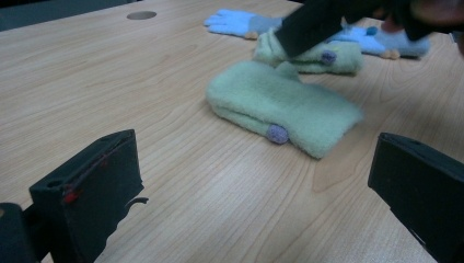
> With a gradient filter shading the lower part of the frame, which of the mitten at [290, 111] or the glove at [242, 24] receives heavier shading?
the mitten
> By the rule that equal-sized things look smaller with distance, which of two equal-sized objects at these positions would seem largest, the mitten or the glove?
the mitten
